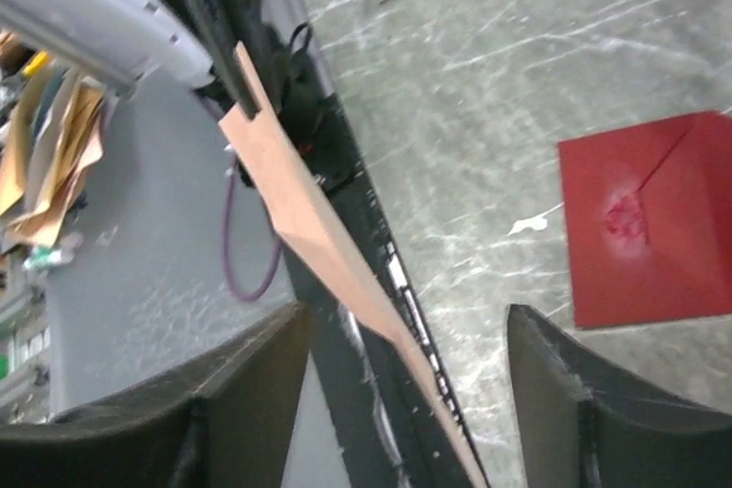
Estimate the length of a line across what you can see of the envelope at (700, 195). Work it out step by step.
Physical span ≈ 16.3 cm
Opposite edges: (692, 114), (713, 316)
Apparent span = √((713 - 692)² + (316 - 114)²) = 203 px
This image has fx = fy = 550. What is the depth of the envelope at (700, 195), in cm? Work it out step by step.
Distance from the camera = focal length · physical span / apparent span = 550 · 16.3 / 203 = 44.2 cm
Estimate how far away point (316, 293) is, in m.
0.549
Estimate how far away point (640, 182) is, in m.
0.445
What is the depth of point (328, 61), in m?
0.642
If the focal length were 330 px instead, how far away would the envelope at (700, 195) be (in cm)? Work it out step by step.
Distance from the camera = focal length · physical span / apparent span = 330 · 16.3 / 203 = 26.5 cm
